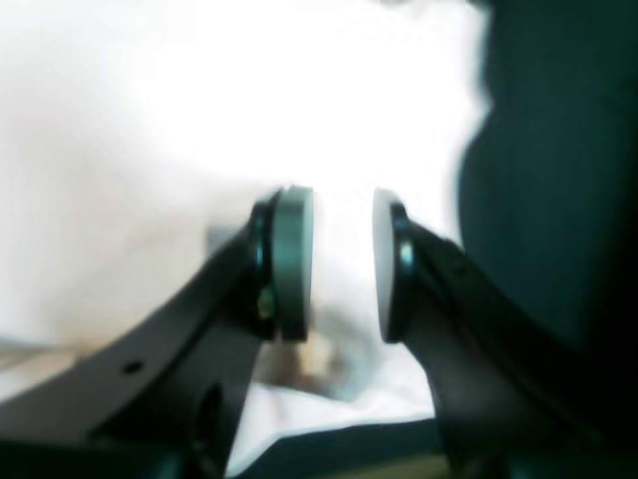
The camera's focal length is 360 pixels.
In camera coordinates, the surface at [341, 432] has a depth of 21 cm.
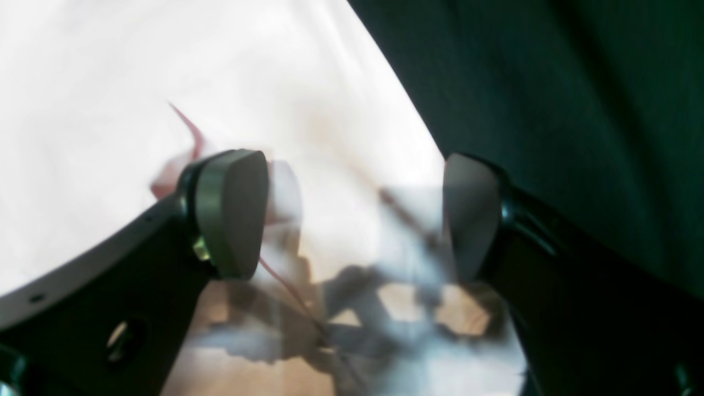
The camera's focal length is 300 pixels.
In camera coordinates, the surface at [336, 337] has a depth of 14 cm.
